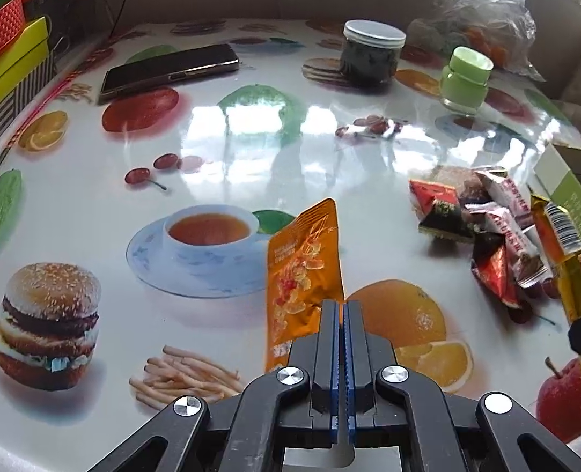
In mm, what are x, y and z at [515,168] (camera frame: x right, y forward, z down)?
(215, 259, -65)

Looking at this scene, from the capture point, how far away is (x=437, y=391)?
0.223 feet

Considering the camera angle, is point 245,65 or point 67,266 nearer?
point 67,266

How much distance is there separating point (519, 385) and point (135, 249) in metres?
0.243

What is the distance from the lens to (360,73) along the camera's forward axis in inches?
12.92

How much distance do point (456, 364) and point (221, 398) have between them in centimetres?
12.3

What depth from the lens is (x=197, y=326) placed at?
6.48 inches

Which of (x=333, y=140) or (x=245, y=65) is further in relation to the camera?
(x=245, y=65)

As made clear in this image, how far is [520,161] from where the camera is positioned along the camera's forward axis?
0.877 ft

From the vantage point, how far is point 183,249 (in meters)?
0.192

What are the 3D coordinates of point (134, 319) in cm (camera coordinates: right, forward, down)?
(-8.7, 16.4, 4.6)

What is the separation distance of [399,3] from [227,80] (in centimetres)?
39.2

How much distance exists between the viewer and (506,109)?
13.28 inches

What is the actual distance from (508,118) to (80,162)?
463 mm

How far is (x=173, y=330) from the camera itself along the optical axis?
16.2 cm

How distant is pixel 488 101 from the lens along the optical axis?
0.344m

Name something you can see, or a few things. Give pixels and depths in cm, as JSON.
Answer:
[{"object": "bar", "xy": [575, 263], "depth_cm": 11.2}, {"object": "phone", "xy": [170, 72], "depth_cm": 31.3}, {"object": "orange snack packet", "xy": [304, 268], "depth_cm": 15.5}]

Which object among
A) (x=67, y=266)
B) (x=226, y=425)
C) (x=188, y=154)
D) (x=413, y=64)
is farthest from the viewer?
(x=413, y=64)
